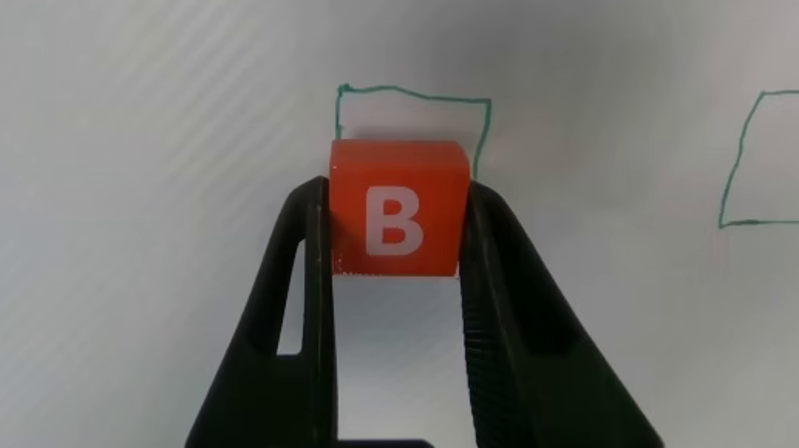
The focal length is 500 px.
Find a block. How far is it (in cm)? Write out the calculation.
Pixel: (399, 179)
Edges: (329, 206), (463, 209)
Span in pixels = √((463 − 329)² + (209 − 206)²) = 134 px
Real span ≈ 3.0 cm
Depth = focal length × real span ÷ span in pixels = 500 × 3.0 ÷ 134 = 11.2 cm
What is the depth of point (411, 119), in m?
0.131
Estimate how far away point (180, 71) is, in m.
0.126
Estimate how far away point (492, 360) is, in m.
0.086
